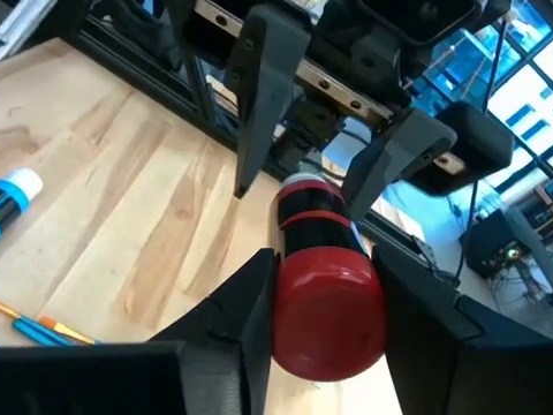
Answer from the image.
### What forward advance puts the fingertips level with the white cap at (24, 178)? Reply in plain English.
About 20.1 centimeters.

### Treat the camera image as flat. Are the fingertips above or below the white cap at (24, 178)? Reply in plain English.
In the camera image, the fingertips are below the white cap at (24, 178).

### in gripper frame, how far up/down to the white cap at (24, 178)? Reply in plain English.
Go 3.2 centimeters down.

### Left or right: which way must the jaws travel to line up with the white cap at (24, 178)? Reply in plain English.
Left, that's it.

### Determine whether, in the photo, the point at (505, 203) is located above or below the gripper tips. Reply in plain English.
The point at (505, 203) appears above the gripper tips in the photo.

